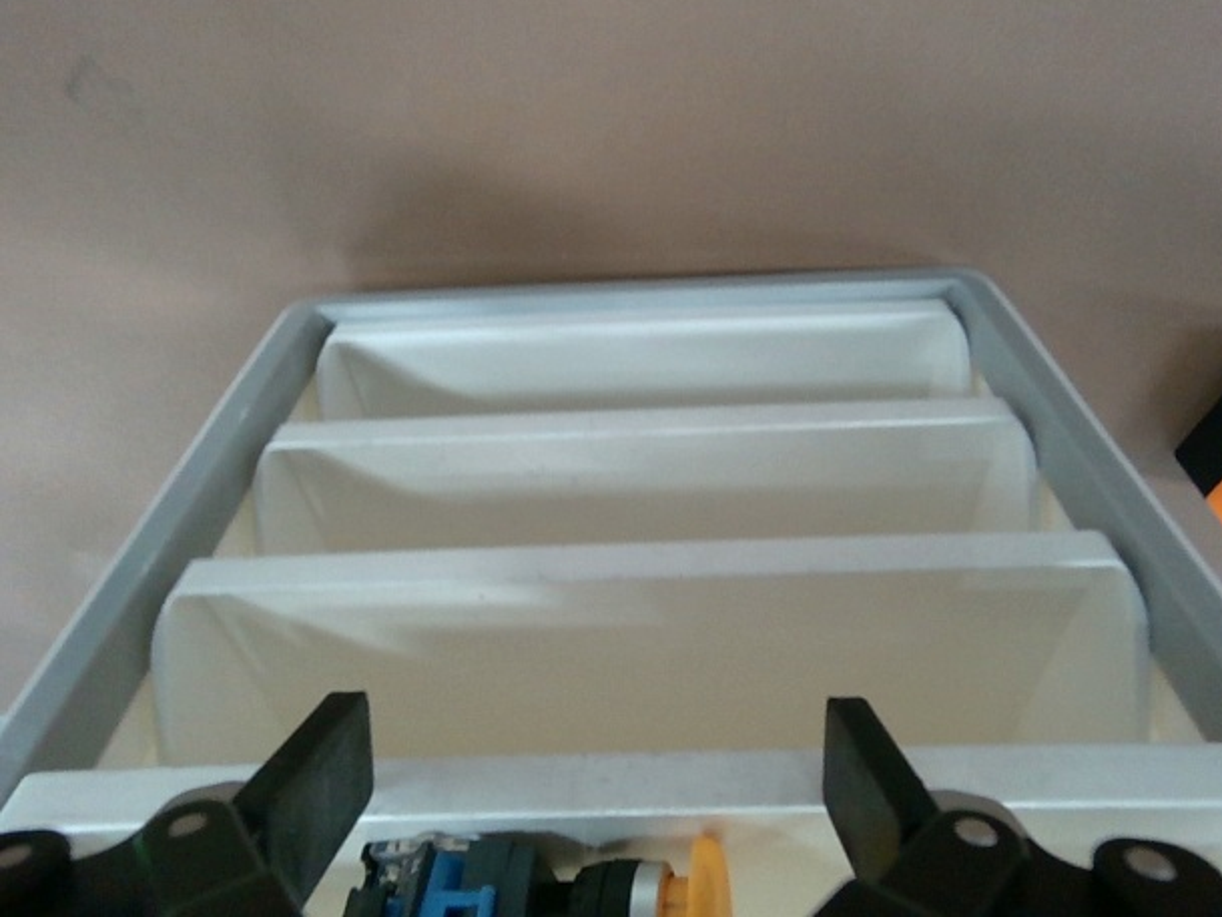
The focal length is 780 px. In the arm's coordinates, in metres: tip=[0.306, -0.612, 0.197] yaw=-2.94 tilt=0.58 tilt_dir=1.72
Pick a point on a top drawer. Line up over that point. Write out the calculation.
Top drawer: at (663, 781)
Going straight down, the gripper lands at: (599, 737)
Offset right in the image ≈ 0.014 m
Offset up in the image ≈ -0.002 m
Image right, in the arm's axes = (cos(yaw), sin(yaw)) = (cos(-2.94), sin(-2.94)) = (-0.980, -0.200)
Image up, in the arm's axes = (-sin(yaw), cos(yaw)) = (0.200, -0.980)
Move = offset right · image right + offset up · image up = 0.014 · (-0.980, -0.200) + (-0.002) · (0.200, -0.980) = (-0.014, -0.001) m
New position = tip + move = (0.306, -0.612) + (-0.014, -0.001) = (0.292, -0.613) m
Length of the move = √((-0.014)² + (-0.001)²) = 0.014 m
Already lined up (within 0.02 m)? 0.014 < 0.02, so yes
